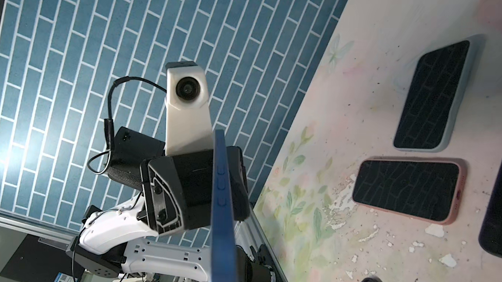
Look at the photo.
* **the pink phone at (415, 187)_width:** 80 millimeters
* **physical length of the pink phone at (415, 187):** 143 millimeters
